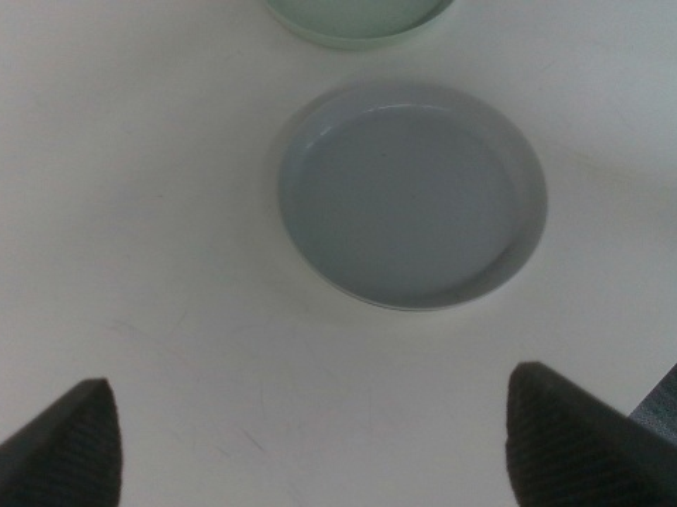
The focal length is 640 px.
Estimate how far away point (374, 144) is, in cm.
47.5
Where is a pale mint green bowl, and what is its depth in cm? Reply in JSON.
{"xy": [340, 23], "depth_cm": 53.6}
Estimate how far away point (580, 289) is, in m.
0.417
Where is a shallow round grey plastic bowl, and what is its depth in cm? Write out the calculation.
Position in the image: (412, 182)
Opposite edges: (279, 197), (546, 197)
Apparent size = 546 - 279 = 267 px
Actual size ~ 18.0 cm
Depth = focal length * actual size / apparent size = 640 * 18.0 / 267 = 43.1 cm
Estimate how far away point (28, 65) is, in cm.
53.3
